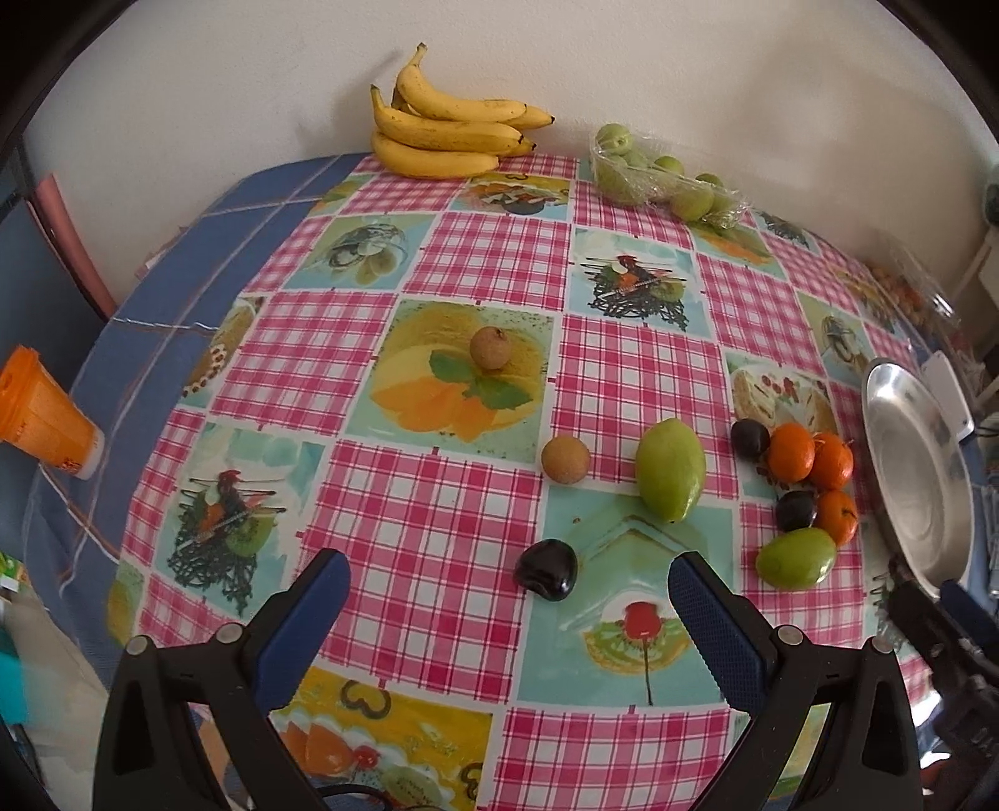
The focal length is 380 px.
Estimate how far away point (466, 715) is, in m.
0.144
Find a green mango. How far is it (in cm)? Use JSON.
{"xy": [799, 559], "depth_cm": 15.2}
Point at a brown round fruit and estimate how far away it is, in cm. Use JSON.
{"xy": [563, 457], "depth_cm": 18.7}
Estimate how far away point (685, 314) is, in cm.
26.6
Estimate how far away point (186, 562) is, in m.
0.167
